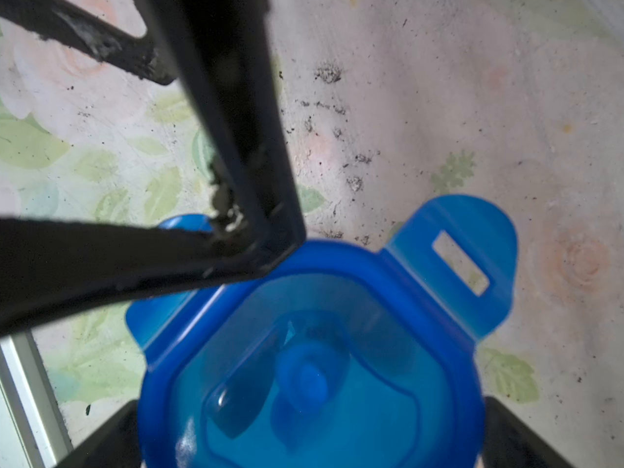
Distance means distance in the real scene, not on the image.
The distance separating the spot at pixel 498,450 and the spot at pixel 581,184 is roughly 0.221 m.
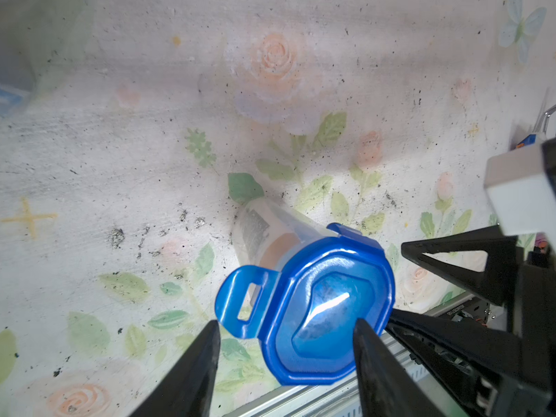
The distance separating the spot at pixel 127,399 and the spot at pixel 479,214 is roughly 0.563 m.
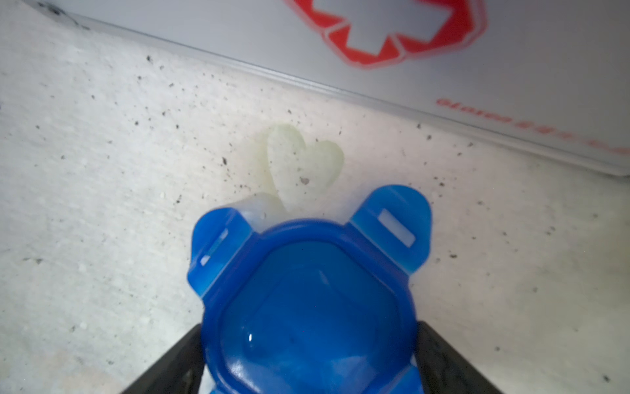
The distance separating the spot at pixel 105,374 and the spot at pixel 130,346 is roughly 0.020 m.
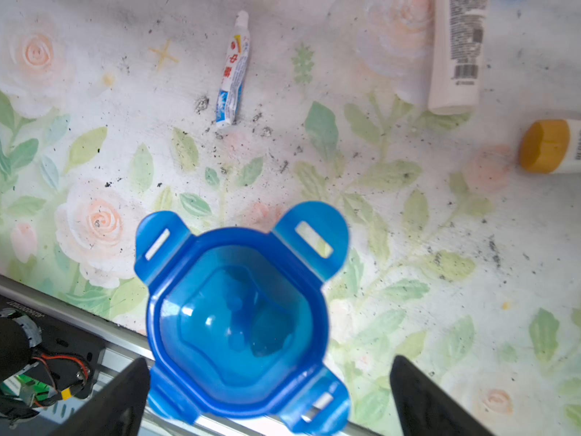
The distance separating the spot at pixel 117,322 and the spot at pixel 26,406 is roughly 0.127 m.
